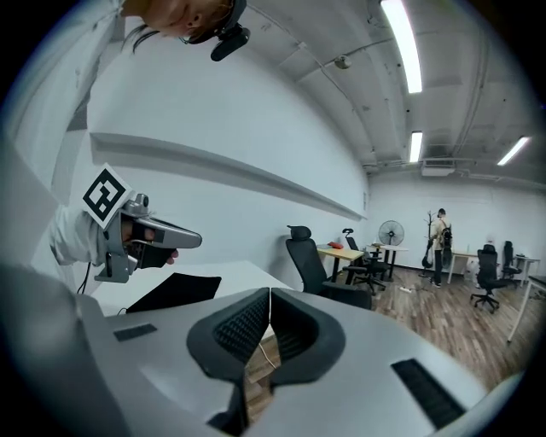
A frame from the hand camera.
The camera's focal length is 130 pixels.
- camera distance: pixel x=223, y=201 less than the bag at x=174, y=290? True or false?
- False.
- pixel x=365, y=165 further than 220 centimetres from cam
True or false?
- True.
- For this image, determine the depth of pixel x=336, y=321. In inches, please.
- The camera is separated from pixel x=336, y=321 by 2.1 inches.
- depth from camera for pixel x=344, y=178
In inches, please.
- The estimated depth of pixel x=344, y=178 from the camera is 87.8 inches.
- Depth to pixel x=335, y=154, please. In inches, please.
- The depth of pixel x=335, y=154 is 78.8 inches.
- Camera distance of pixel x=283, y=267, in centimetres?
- The range from the camera to pixel x=283, y=267 is 147.4 centimetres.
